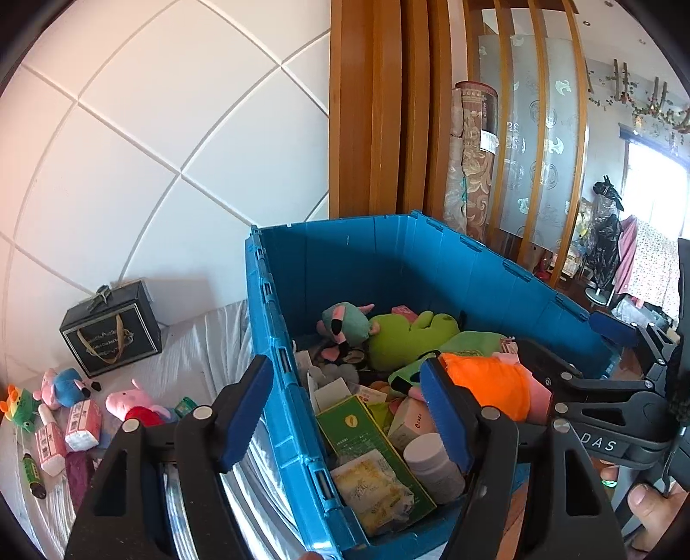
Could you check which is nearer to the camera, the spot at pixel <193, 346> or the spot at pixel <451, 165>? The spot at pixel <193, 346> is nearer.
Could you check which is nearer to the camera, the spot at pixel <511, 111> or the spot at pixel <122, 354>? The spot at pixel <122, 354> is nearer.
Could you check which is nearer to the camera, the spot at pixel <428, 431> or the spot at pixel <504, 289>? The spot at pixel <428, 431> is nearer.
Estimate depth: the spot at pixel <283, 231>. It's about 54.5 cm away.
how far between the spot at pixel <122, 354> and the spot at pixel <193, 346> Somewhere around 22.1 cm.
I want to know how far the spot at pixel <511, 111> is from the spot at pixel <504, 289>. It comes to 117.8 cm.
